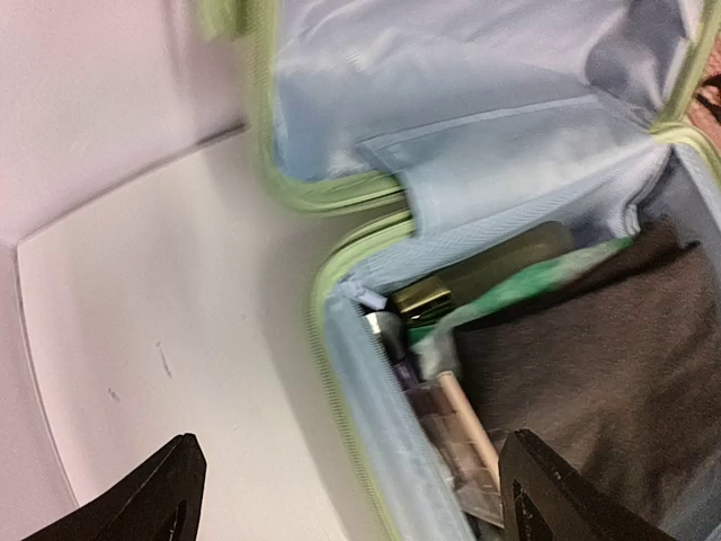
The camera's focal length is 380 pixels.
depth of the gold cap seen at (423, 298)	28.5 cm.
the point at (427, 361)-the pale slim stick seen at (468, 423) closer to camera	The pale slim stick seen at (468, 423).
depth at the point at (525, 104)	25.7 cm.
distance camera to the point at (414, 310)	28.3 cm.
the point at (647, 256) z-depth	23.7 cm.
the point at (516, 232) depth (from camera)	28.7 cm.
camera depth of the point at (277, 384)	30.1 cm.
